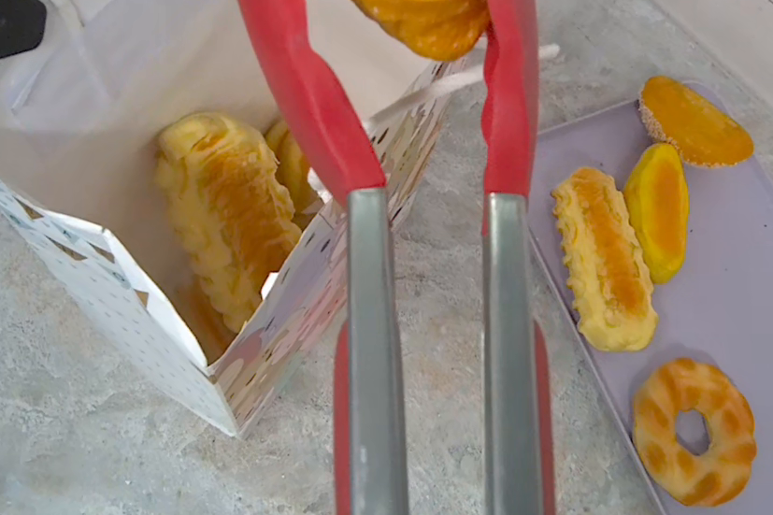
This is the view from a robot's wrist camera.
Tell me the width of the ridged golden toy roll at (x=609, y=276) in the real world.
approx. 6.2 cm
What distance separates the lilac tray from the camera?
approx. 57.4 cm
I want to know how far the ridged golden toy roll at (x=609, y=276) is from the camera.
approx. 50.0 cm
